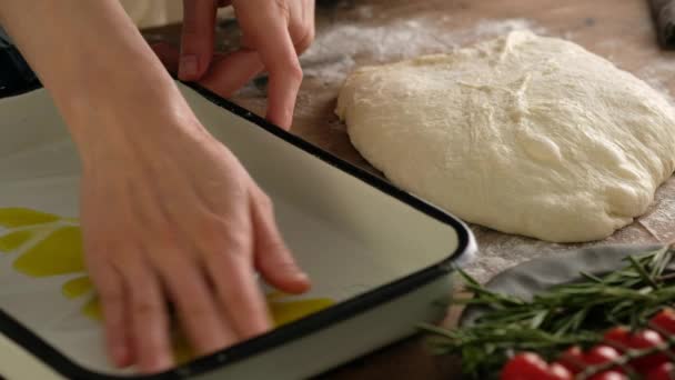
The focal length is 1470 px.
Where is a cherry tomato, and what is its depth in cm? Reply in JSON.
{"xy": [646, 343], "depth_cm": 93.9}
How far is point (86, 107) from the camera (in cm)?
110.2
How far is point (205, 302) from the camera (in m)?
0.980
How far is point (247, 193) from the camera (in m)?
1.047
